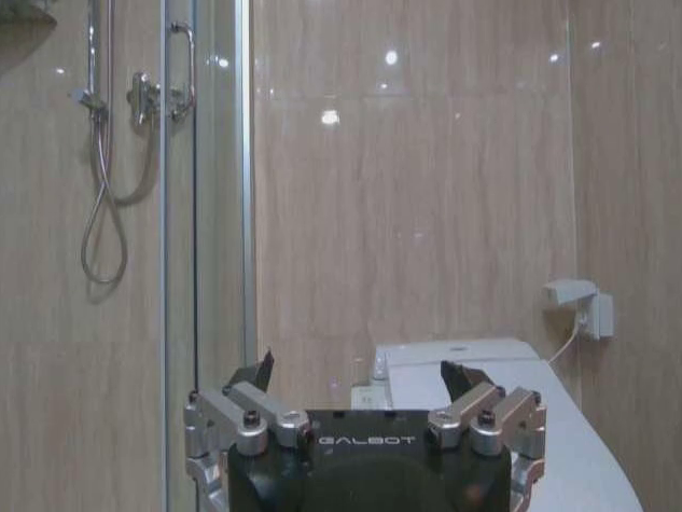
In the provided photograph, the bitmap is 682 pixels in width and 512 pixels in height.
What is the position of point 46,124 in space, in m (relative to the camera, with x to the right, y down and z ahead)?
(-0.806, -0.270, 0.960)

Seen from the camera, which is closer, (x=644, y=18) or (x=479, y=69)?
(x=644, y=18)

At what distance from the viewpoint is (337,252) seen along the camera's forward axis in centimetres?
103.0

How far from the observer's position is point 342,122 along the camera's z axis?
1.06m

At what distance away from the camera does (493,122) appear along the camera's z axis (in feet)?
3.48

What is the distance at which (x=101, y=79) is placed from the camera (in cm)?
98.3

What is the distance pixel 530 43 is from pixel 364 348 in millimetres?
877

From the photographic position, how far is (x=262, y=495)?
3.87 inches

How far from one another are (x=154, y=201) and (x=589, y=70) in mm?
1333

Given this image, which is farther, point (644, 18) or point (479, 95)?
point (479, 95)

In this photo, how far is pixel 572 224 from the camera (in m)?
1.03

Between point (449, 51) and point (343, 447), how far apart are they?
1.15 m

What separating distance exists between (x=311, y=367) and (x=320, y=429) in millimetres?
902

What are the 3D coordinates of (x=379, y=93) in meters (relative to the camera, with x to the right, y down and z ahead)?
(0.118, -0.373, 1.070)

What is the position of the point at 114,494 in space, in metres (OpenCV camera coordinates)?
(-0.608, 0.480, 0.929)

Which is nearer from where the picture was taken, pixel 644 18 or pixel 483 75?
pixel 644 18

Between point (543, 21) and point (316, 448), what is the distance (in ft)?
4.30

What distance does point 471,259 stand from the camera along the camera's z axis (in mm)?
1024

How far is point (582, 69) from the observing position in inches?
41.73

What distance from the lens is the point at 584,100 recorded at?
1.05 meters

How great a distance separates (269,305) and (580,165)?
3.232ft
